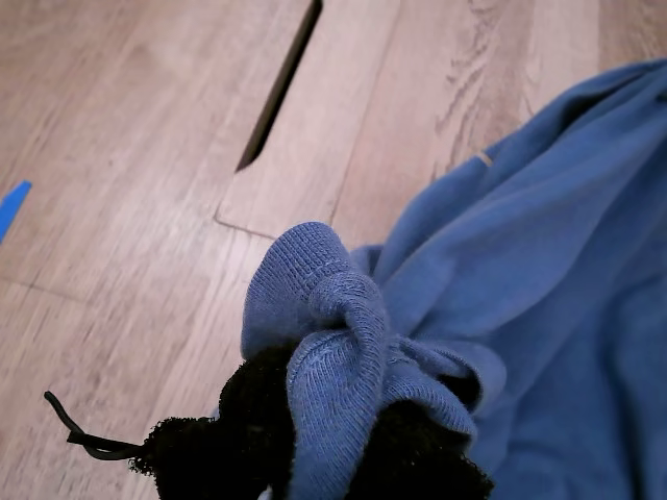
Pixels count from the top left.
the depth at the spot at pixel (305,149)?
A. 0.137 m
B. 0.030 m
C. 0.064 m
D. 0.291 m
D
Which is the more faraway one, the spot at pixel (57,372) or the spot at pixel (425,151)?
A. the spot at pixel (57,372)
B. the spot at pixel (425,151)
B
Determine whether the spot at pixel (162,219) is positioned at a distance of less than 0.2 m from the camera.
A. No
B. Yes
A
